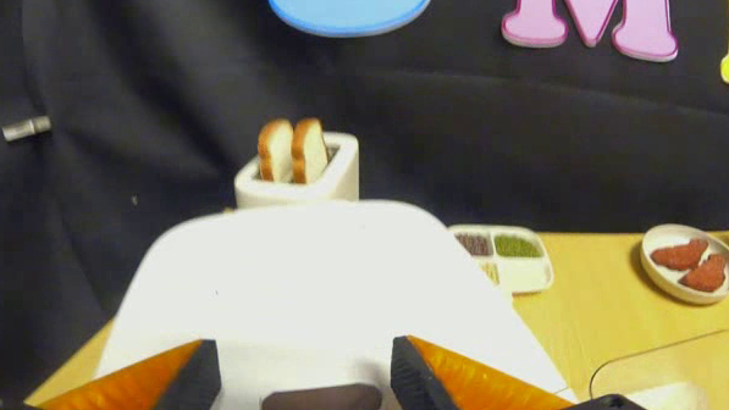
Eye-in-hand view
Comparing the point at [596, 322] with the point at [576, 14], the object at greater depth is the point at [576, 14].
Comparing the point at [497, 189] with the point at [308, 200], the object at greater depth is the point at [497, 189].
Comparing the point at [254, 117] with the point at [502, 6], the object at greater depth is the point at [254, 117].
The estimated depth of the point at [448, 122] from the camera is 23.5 in.
Measured point to point, the point at [576, 14] and the point at [254, 117] are 22.8 in apart.
Between the point at [596, 322] and the point at [308, 200], the distance is 15.8 in.
